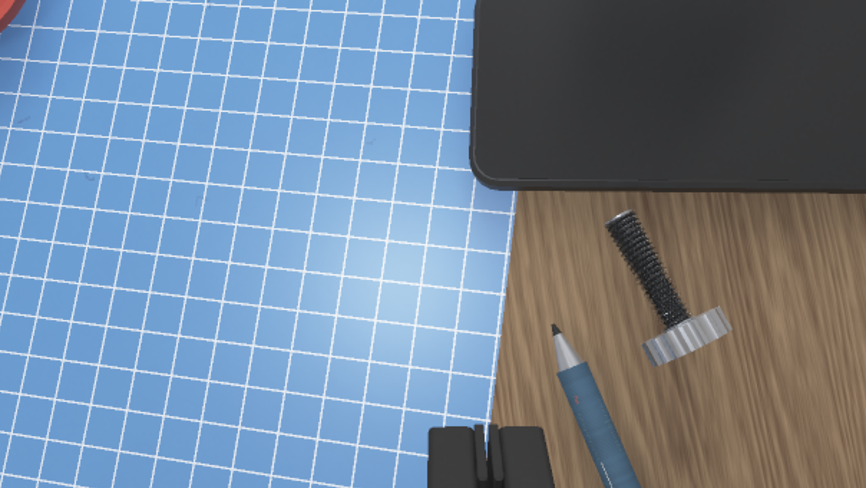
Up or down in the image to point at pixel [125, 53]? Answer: Up
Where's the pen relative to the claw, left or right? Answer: Right
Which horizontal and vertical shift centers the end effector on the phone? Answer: 2.6 inches right; 1.9 inches up
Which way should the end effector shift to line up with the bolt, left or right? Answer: Right
